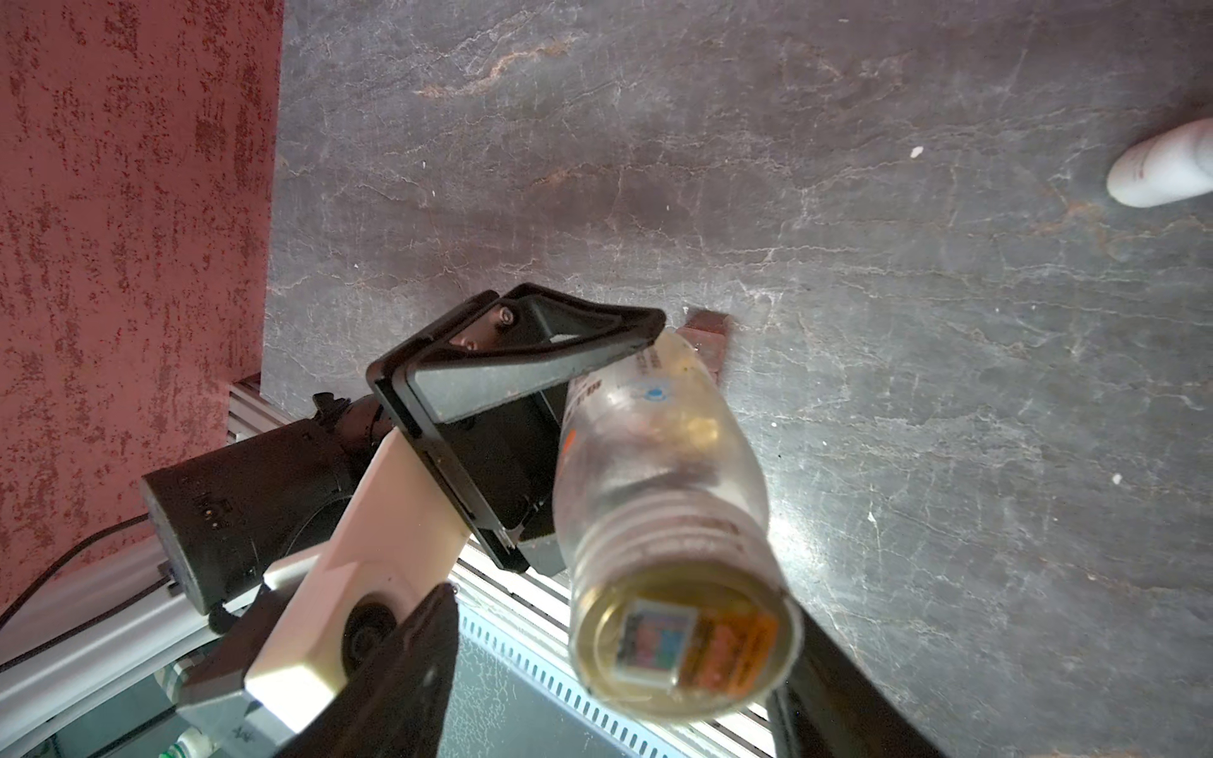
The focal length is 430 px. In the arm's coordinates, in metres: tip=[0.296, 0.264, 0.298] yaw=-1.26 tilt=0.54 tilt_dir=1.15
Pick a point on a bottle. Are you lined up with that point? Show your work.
Bottle: at (684, 635)
Going straight down, the gripper lands at: (737, 394)
Error right in the picture ≈ 0.023 m (measured parallel to the ground, though from here the point appears left of the landing spot)
Error up in the picture ≈ 0.014 m (measured parallel to the ground, though from here the point appears below the landing spot)
Picture right, in the arm's axes = (cos(yaw), sin(yaw)) = (cos(-1.26), sin(-1.26)) = (0.306, -0.952)
Picture up, in the arm's axes = (-sin(yaw), cos(yaw)) = (0.952, 0.306)
Move = error right × picture right + error up × picture up = 0.023 × (0.306, -0.952) + 0.014 × (0.952, 0.306) = (0.020, -0.018) m
New position = tip + move = (0.296, 0.264) + (0.020, -0.018) = (0.316, 0.246) m
Length of the move = √(0.020² + (-0.018)²) = 0.027 m
Lined up (within 0.02 m)? 0.027 ≥ 0.02, so no
